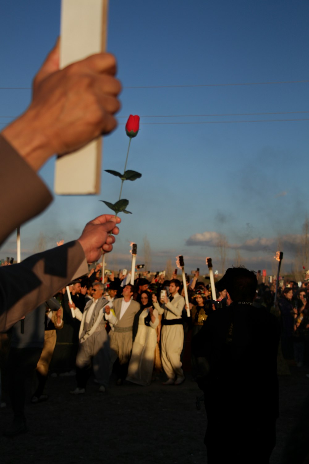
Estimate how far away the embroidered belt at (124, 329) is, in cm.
1012.5
